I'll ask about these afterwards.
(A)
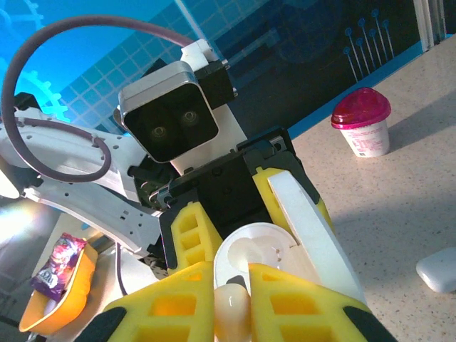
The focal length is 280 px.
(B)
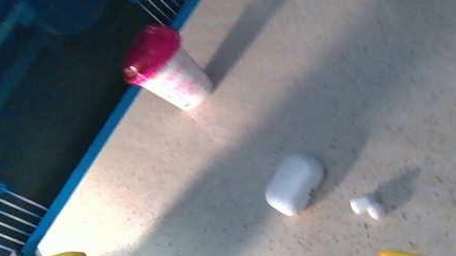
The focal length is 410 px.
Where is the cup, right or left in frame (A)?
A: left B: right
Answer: B
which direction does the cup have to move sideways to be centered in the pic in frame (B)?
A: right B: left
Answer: A
